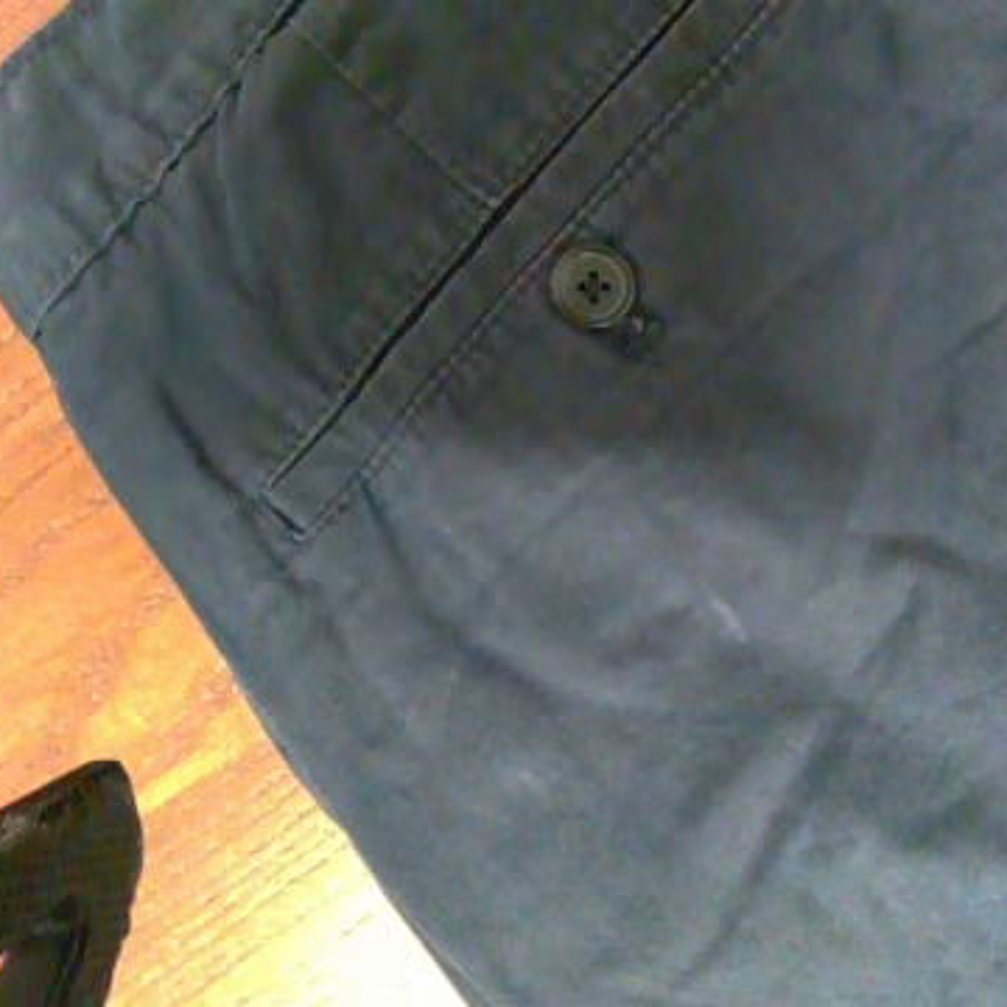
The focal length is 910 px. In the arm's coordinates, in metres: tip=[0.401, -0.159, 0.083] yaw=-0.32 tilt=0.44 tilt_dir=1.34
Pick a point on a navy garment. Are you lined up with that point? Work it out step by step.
Navy garment: pixel (681, 600)
Where the gripper would land: (594, 694)
Error right in the picture ≈ 0.015 m
Error up in the picture ≈ 0.018 m
Picture right, in the arm's axes = (cos(yaw), sin(yaw)) = (cos(-0.32), sin(-0.32)) = (0.949, -0.315)
Picture up, in the arm's axes = (-sin(yaw), cos(yaw)) = (0.315, 0.949)
Move = error right × picture right + error up × picture up = 0.015 × (0.949, -0.315) + 0.018 × (0.315, 0.949) = (0.020, 0.012) m
Goal = tip + move = (0.401, -0.159) + (0.020, 0.012) = (0.421, -0.147) m
Length of the move = √(0.020² + 0.012²) = 0.023 m
Lined up (within 0.02 m)? 0.023 ≥ 0.02, so no
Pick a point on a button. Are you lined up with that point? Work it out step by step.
Button: pixel (594, 281)
Where the gripper would land: (594, 694)
Error right in the picture ≈ 0.000 m
Error up in the picture ≈ 0.076 m
Picture right, in the arm's axes = (cos(yaw), sin(yaw)) = (cos(-0.32), sin(-0.32)) = (0.949, -0.315)
Picture up, in the arm's axes = (-sin(yaw), cos(yaw)) = (0.315, 0.949)
Move = error right × picture right + error up × picture up = 0.000 × (0.949, -0.315) + 0.076 × (0.315, 0.949) = (0.024, 0.072) m
Goal = tip + move = (0.401, -0.159) + (0.024, 0.072) = (0.425, -0.087) m
Length of the move = √(0.024² + 0.072²) = 0.076 m
Lined up (within 0.02 m)? 0.076 ≥ 0.02, so no
